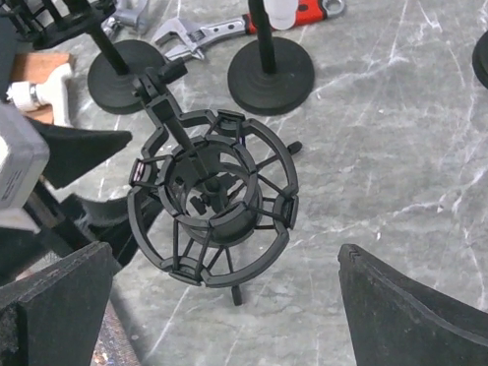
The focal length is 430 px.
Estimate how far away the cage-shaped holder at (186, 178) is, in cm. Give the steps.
True size ≈ 9.5 cm
Opposite edges: (147, 256), (243, 115)
Size in pixels = √((243 - 147)² + (256 - 115)²) = 171 px
Depth = focal length × true size / size in pixels = 430 × 9.5 / 171 = 23.9 cm
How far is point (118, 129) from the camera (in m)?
0.560
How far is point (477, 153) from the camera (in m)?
0.479
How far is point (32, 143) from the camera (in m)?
0.207
